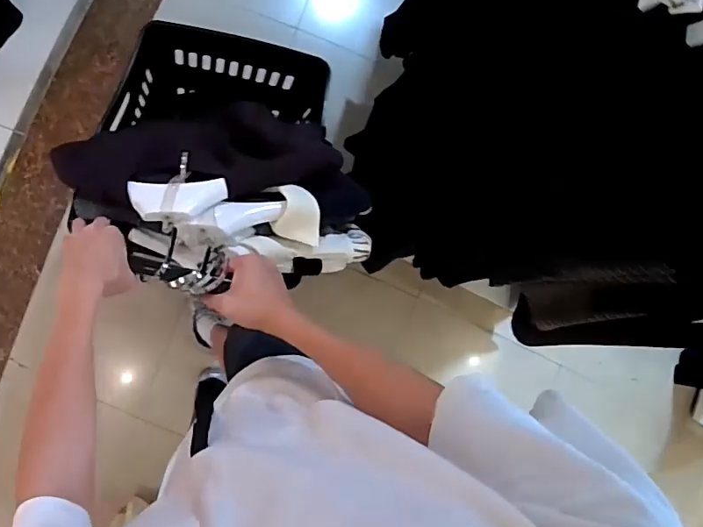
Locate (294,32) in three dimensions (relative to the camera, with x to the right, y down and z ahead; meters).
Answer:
(-0.130, -0.655, 1.437)

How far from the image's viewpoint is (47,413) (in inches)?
14.68

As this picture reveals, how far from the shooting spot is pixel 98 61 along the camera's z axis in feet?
4.230

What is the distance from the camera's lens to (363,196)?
82.9 centimetres

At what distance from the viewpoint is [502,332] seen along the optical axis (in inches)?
62.55

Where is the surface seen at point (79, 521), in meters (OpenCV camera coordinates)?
(-0.178, 0.186, 0.312)

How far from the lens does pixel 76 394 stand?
0.399 meters

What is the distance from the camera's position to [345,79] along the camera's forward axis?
1472 mm

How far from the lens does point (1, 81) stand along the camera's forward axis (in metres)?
1.211

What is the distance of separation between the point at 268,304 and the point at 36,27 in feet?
4.101

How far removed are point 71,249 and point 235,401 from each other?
0.826ft

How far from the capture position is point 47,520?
29.3 cm

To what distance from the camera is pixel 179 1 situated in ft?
4.480

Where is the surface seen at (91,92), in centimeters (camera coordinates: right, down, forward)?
(-67.6, -47.2, 127.5)
